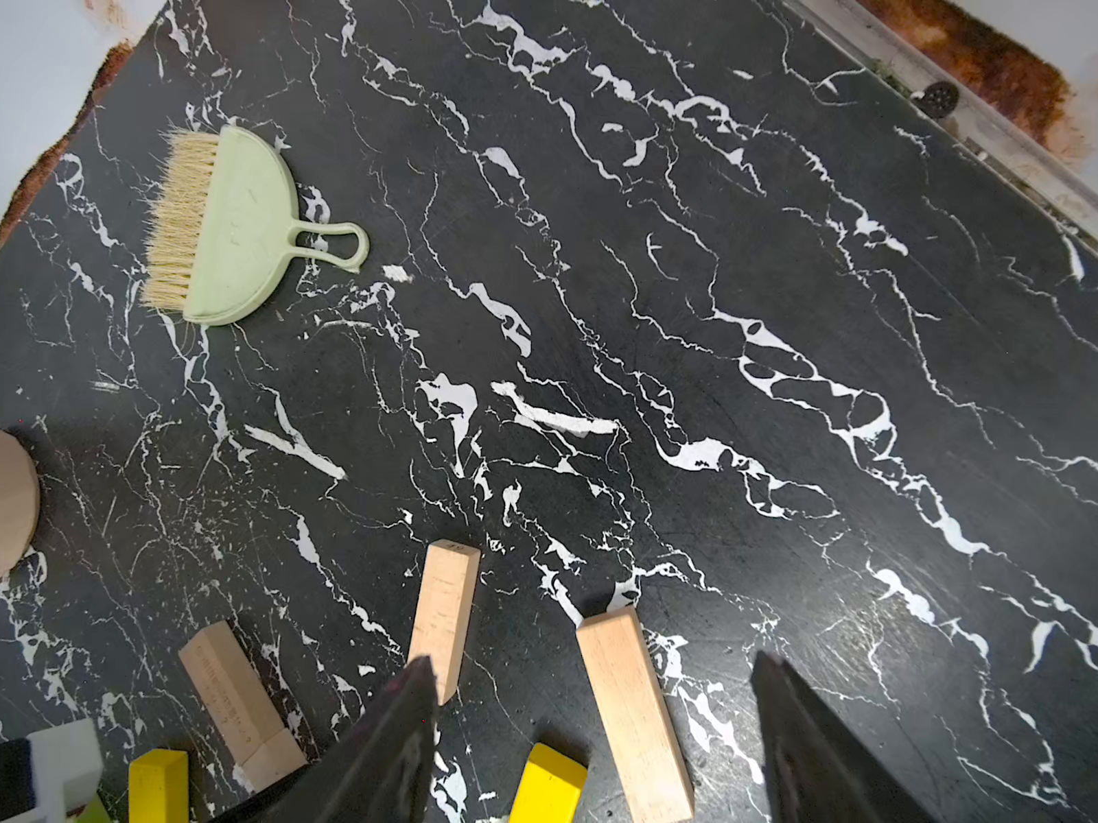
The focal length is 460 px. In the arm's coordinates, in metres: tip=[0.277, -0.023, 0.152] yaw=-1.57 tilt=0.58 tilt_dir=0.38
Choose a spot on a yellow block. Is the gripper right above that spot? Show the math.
Yellow block: at (159, 773)
Spot straight below the gripper: (669, 545)
Offset right in the picture ≈ -0.308 m
Offset up in the picture ≈ -0.141 m
Picture right, in the arm's axes = (cos(yaw), sin(yaw)) = (cos(-1.57), sin(-1.57)) = (0.001, -1.000)
Picture up, in the arm's axes = (-sin(yaw), cos(yaw)) = (1.000, 0.001)
Move = offset right * picture right + offset up * picture up = -0.308 * (0.001, -1.000) + (-0.141) * (1.000, 0.001) = (-0.141, 0.308) m
Target = tip + move = (0.277, -0.023) + (-0.141, 0.308) = (0.136, 0.285) m
Length of the move = sqrt((-0.141)^2 + 0.308^2) = 0.339 m
Lined up (within 0.02 m)? 0.339 >= 0.02, so no
